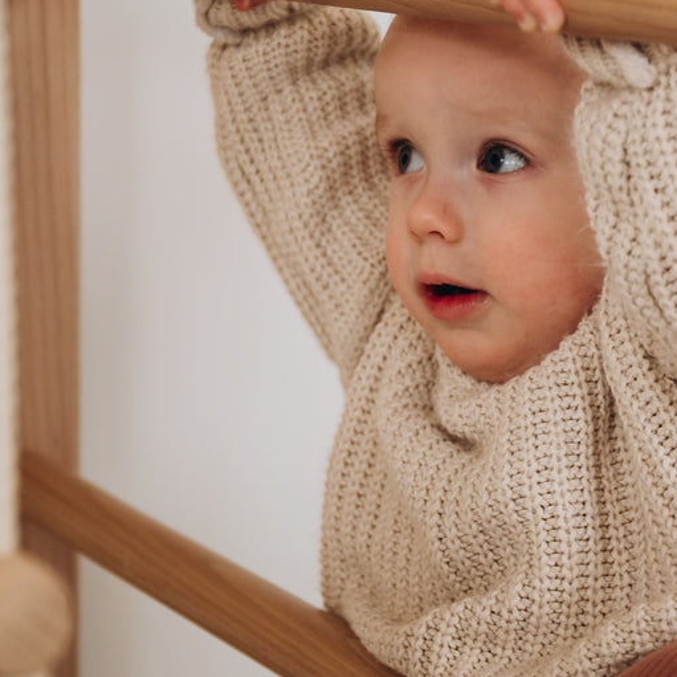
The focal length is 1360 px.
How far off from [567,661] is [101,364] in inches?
18.2

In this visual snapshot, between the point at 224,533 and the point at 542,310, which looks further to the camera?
the point at 224,533

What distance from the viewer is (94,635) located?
0.97m

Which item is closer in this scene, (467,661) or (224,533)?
(467,661)

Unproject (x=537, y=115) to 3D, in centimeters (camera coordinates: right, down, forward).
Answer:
(9, -10, 61)

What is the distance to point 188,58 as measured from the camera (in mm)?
927

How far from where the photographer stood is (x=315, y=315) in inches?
31.1

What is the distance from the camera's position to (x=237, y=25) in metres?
0.74

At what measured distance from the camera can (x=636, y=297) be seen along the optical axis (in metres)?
0.54

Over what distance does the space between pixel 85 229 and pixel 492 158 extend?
37 centimetres

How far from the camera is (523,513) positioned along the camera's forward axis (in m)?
0.60

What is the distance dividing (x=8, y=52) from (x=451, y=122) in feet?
1.02

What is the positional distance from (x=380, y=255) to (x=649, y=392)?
231 mm

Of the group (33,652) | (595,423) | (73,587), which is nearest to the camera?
(33,652)

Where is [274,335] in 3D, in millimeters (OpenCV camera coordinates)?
(-48, -2, 1023)

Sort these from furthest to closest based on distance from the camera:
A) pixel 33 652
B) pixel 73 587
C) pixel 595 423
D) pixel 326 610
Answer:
pixel 73 587 → pixel 326 610 → pixel 595 423 → pixel 33 652

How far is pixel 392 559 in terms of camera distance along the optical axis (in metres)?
0.71

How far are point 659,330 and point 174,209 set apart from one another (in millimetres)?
477

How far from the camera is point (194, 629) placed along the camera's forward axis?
3.36ft

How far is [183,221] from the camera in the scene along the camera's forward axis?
0.95 meters

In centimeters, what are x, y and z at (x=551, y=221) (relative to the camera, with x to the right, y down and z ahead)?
(10, -5, 63)

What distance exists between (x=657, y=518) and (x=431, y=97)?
22 cm

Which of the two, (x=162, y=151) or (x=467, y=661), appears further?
(x=162, y=151)
